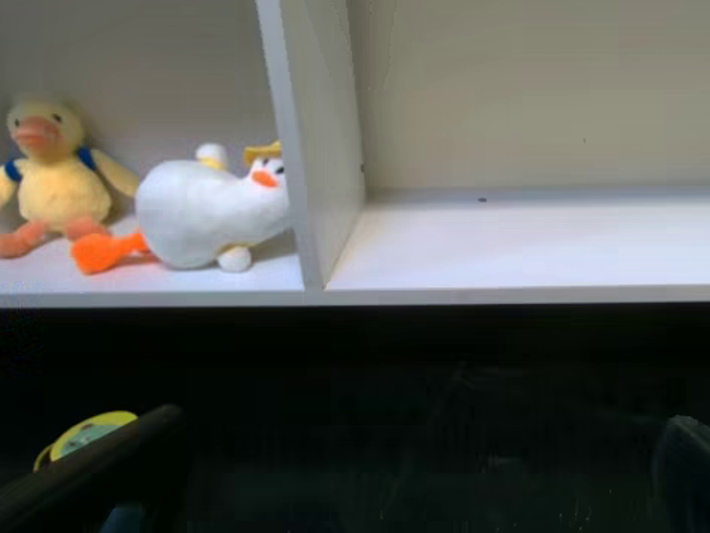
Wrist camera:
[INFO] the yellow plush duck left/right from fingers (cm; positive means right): -30.3
